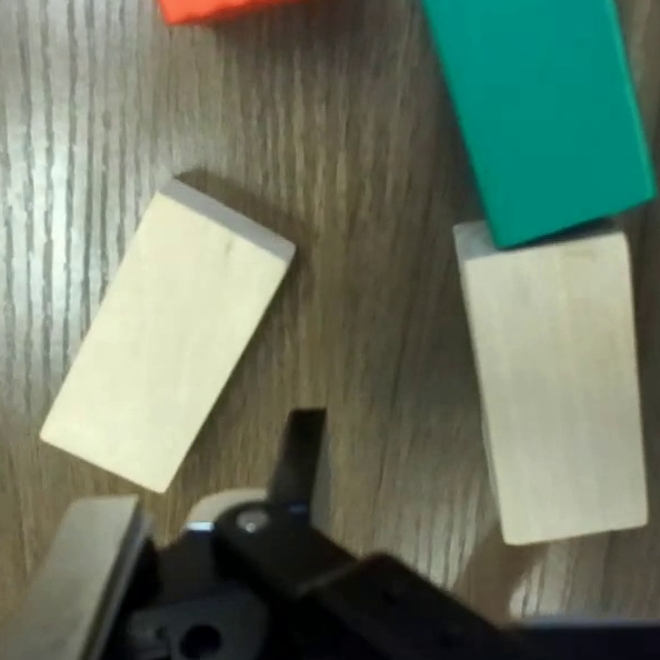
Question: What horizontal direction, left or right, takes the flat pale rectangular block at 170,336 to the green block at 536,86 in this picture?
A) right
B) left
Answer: A)

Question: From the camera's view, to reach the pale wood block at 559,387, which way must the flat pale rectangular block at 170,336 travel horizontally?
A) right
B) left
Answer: A)

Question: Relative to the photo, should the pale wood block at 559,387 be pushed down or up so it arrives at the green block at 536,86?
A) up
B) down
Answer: A)

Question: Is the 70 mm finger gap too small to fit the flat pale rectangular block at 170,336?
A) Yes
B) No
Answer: B)

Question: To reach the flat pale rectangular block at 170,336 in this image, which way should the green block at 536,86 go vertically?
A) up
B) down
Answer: B)

